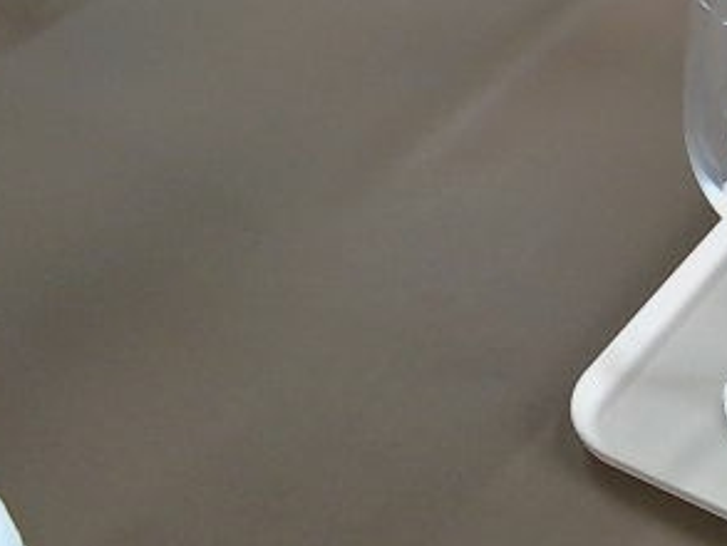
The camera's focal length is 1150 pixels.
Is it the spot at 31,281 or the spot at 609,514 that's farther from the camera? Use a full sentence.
Of the spot at 31,281 and the spot at 609,514, the more distant from the viewpoint is the spot at 31,281.
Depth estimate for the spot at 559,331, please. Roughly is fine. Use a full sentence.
The spot at 559,331 has a depth from the camera of 21 inches.
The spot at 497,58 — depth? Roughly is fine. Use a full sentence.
In this image, the depth of the spot at 497,58 is roughly 29 inches.
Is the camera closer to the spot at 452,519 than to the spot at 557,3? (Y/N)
Y
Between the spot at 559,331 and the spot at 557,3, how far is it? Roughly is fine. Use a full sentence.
In the real scene, the spot at 557,3 and the spot at 559,331 are separated by 12 inches, point to point.
